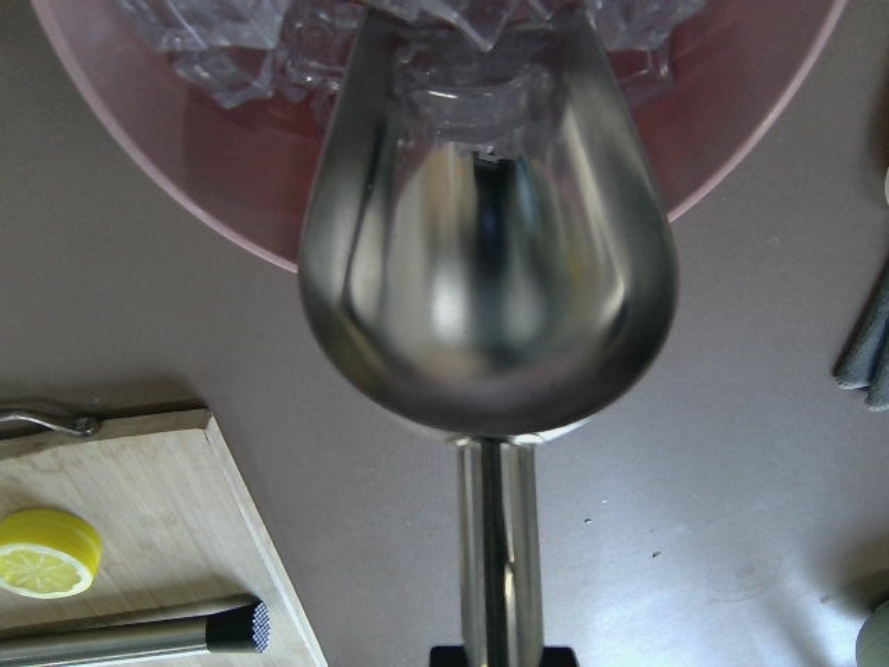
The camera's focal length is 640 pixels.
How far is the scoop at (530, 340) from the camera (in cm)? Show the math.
True size ≈ 8.1 cm
Opposite edges: (315, 336), (660, 343)
Apparent size = √((660 − 315)² + (343 − 336)²) = 345 px
Depth = focal length × true size ÷ apparent size = 640 × 8.1 ÷ 345 = 15.0 cm
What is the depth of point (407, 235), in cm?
14.8
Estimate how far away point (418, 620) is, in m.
0.515
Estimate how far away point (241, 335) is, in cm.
32.9
